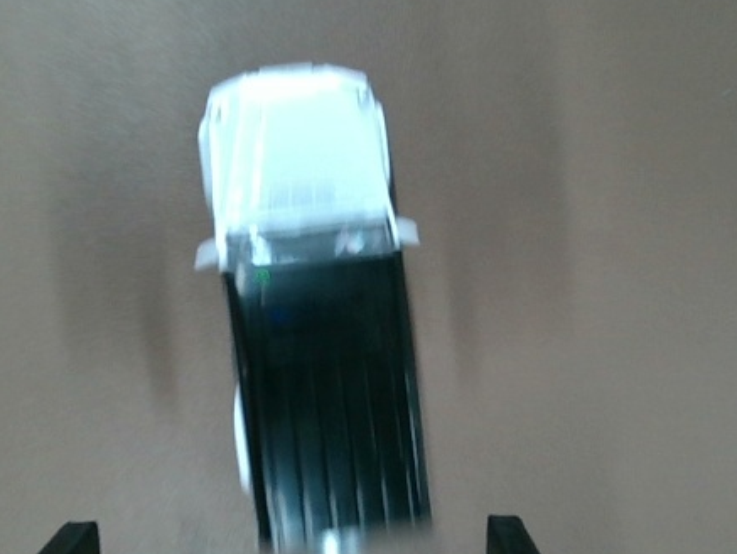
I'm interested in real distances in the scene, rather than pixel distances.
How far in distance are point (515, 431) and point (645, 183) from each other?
3.59 inches

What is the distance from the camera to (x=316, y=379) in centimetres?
15.6

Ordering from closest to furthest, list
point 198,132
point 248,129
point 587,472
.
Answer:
point 248,129
point 198,132
point 587,472

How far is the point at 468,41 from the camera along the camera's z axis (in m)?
0.21

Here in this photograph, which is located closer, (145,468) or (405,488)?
(405,488)

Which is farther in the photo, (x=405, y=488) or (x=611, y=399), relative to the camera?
(x=611, y=399)

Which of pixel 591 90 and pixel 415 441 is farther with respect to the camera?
pixel 591 90

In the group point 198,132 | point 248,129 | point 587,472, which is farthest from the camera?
point 587,472

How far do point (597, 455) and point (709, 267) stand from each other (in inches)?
2.84

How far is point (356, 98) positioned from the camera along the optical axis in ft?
0.54

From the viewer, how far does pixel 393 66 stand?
0.20 m

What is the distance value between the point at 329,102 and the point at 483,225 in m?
0.07

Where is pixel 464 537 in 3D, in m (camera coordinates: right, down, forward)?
(0.031, 0.085, 0.212)

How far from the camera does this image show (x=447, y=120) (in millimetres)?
207

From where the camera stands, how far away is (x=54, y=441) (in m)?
0.19

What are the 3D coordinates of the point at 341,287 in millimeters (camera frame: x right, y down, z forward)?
(-7, 3, 156)

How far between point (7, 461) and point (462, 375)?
14.3cm

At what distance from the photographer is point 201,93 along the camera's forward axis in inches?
7.74

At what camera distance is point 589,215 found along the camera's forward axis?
0.21 meters

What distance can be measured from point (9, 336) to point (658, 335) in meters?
0.21

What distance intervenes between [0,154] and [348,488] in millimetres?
140

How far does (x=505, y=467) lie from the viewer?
0.21m

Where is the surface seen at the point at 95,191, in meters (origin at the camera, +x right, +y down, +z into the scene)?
(-0.082, -0.026, 0.193)
